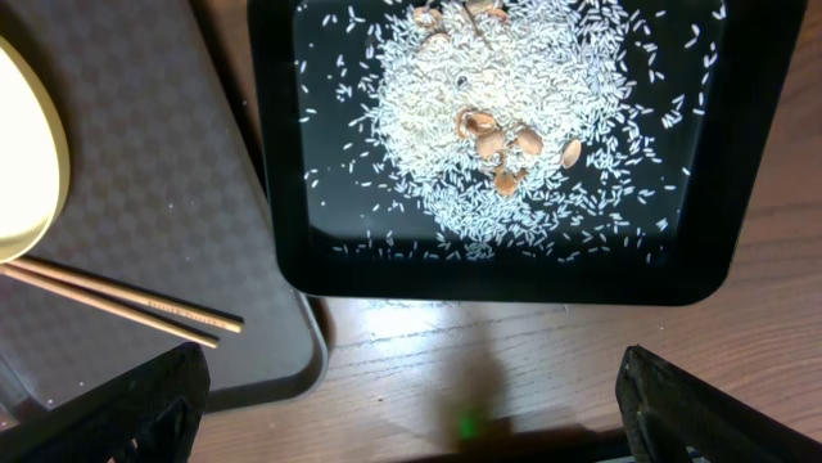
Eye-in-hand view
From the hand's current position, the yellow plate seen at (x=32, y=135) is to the left.
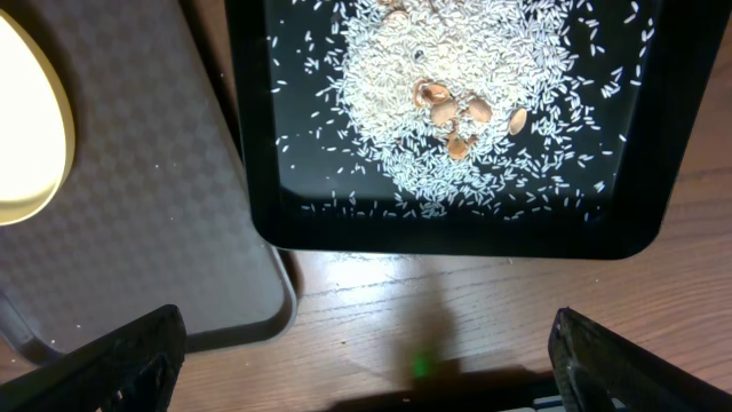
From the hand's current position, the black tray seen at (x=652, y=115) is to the right.
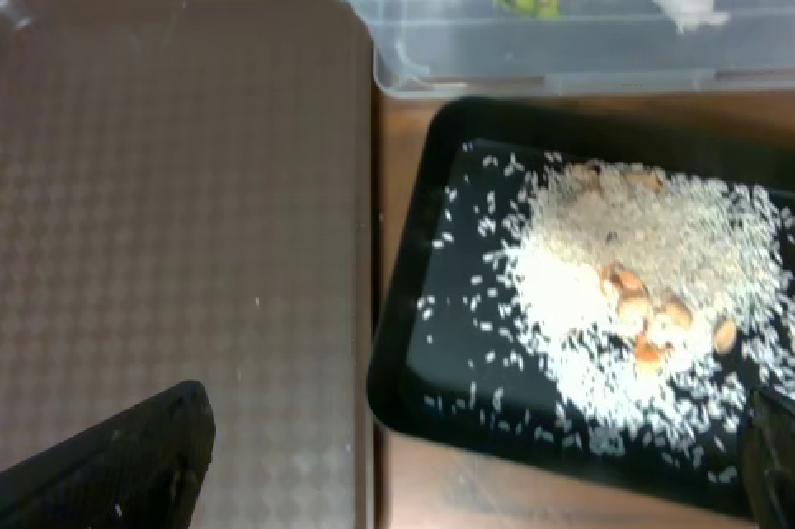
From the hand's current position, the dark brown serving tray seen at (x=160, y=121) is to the left.
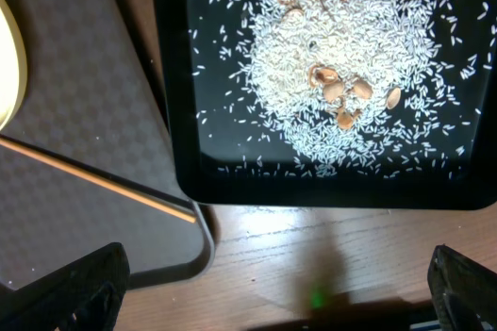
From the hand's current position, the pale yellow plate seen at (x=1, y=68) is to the left.
